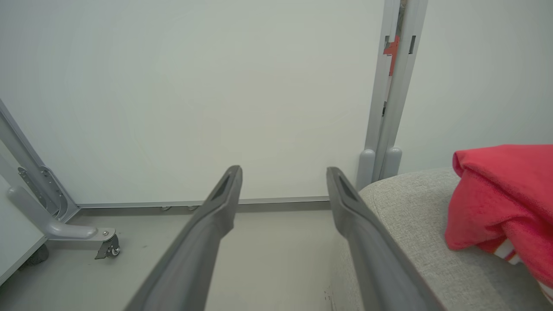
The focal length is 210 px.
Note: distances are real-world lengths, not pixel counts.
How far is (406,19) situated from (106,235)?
2.978 feet

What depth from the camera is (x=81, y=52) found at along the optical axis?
45.1 cm

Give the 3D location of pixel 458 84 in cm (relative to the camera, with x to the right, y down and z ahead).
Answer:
(41.2, -16.0, 46.6)

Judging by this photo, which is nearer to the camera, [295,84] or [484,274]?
[484,274]

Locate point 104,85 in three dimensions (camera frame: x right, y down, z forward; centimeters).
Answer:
(-40.8, -16.3, 48.9)

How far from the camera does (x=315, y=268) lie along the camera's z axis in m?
0.53

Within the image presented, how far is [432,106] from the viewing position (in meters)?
0.50

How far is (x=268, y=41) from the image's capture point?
1.433 ft

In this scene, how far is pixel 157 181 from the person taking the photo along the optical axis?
0.63 meters

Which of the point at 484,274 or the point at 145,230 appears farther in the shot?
the point at 145,230

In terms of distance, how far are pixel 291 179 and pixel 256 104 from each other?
0.786ft

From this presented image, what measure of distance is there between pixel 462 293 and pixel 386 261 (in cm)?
17.5

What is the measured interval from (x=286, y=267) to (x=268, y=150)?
30.3 centimetres

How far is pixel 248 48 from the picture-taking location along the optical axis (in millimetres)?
444

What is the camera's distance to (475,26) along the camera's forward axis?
40.6 cm

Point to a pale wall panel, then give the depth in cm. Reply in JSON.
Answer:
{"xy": [215, 86], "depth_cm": 48.6}

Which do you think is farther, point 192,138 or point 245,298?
point 192,138

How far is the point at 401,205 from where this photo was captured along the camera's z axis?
254 millimetres
